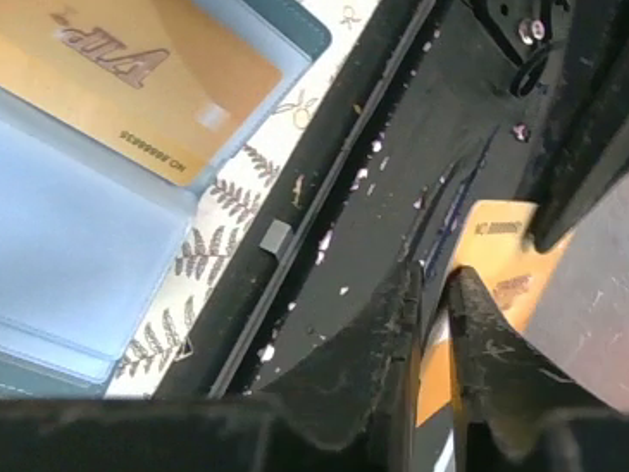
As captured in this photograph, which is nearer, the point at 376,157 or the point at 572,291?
the point at 376,157

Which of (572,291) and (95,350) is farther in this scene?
(572,291)

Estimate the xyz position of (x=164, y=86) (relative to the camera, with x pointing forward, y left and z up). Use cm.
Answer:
(24.5, 4.7, 4.8)

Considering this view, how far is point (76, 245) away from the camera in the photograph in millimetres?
245

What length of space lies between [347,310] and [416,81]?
0.359ft

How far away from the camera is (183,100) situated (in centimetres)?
24.9

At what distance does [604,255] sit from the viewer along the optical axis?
0.449 metres

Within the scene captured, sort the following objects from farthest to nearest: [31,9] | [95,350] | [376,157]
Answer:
[376,157] → [95,350] → [31,9]

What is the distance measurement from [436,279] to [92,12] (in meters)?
0.198

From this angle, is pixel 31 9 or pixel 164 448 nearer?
pixel 164 448

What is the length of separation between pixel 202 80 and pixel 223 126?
0.019 m

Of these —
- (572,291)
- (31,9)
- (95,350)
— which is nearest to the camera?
(31,9)

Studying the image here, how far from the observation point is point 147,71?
0.240m

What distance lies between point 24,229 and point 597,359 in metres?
0.351

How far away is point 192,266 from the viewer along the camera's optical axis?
0.283 meters

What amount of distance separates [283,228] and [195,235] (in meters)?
0.040

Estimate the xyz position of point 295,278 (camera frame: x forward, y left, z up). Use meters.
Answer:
(0.313, 0.006, -0.017)

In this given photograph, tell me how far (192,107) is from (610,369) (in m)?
0.341

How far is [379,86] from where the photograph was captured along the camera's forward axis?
33.3cm

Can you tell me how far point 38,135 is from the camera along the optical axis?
23.5 centimetres

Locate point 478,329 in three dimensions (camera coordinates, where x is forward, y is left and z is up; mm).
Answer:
(104, -23, -13)

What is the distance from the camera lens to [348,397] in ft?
0.271

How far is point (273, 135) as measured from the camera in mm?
297
